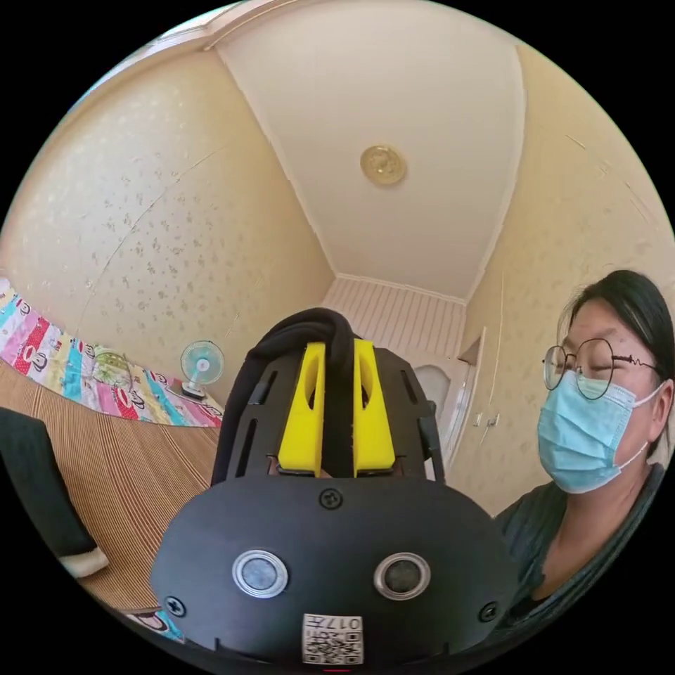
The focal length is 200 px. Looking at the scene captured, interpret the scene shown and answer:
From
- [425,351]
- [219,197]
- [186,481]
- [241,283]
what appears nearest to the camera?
[186,481]

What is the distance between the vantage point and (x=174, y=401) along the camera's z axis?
1347mm

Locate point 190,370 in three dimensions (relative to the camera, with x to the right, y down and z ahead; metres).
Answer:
(-1.560, 0.254, 1.737)

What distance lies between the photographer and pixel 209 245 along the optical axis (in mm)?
1776

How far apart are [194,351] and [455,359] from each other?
12.328 ft

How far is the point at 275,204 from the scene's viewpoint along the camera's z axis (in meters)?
2.369

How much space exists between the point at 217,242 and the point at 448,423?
13.325 ft

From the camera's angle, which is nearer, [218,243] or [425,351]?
[218,243]

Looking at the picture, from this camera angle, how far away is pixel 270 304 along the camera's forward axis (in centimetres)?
299.5

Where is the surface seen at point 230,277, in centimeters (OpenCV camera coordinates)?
(-137.5, -87.1, 221.9)

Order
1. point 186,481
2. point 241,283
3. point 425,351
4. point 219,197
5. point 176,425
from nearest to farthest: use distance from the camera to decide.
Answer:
point 186,481 < point 176,425 < point 219,197 < point 241,283 < point 425,351

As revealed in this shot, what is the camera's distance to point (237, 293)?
7.845ft

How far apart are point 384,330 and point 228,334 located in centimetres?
264.8

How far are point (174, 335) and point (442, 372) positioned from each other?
12.572 ft

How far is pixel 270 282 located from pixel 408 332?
2.524 m

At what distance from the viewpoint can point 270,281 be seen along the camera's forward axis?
9.299 ft

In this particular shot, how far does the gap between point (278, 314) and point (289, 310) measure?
0.232 meters

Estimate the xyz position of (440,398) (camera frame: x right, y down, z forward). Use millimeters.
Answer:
(1651, 849, 2924)

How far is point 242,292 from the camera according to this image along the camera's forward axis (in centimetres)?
246.5

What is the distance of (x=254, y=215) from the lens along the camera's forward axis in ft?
7.022

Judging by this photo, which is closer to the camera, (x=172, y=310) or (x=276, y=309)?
(x=172, y=310)

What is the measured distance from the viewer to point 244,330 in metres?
2.682
